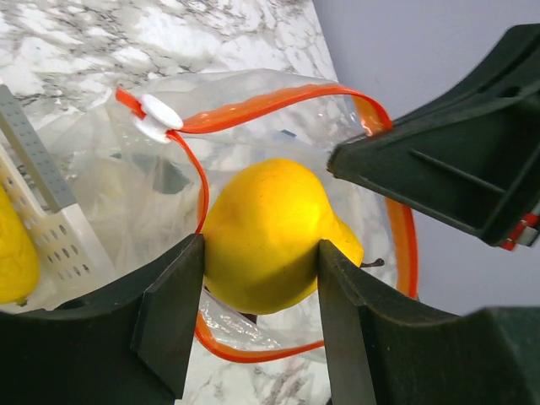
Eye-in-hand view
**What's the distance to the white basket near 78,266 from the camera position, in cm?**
Depth: 22.3 centimeters.

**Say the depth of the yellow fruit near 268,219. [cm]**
That's 13.2 centimeters.

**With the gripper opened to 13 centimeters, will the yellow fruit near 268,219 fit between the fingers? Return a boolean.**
True

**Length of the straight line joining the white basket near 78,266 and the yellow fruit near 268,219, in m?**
Roughly 0.163 meters.

